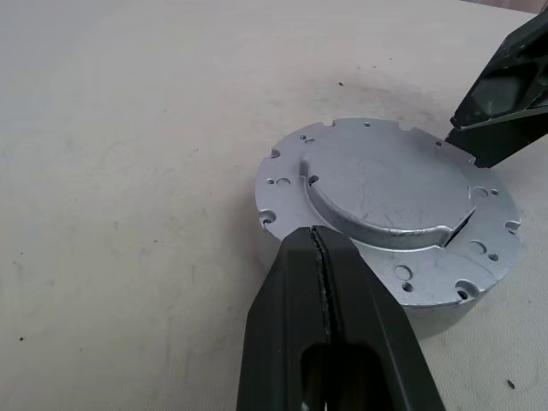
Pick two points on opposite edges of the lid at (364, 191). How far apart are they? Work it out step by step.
Actual size ≈ 9.2 cm
Edge pixels: (275, 144), (509, 269)
Apparent size = √((509 - 275)² + (269 - 144)²) = 265 px
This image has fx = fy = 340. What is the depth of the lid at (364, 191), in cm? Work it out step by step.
Distance = focal length · actual size / apparent size = 340 · 9.2 / 265 = 11.8 cm
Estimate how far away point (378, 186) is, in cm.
11.7
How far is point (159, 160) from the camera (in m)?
0.181
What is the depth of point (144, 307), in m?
0.123
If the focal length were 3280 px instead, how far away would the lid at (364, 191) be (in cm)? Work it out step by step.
Distance = focal length · actual size / apparent size = 3280 · 9.2 / 265 = 113.9 cm
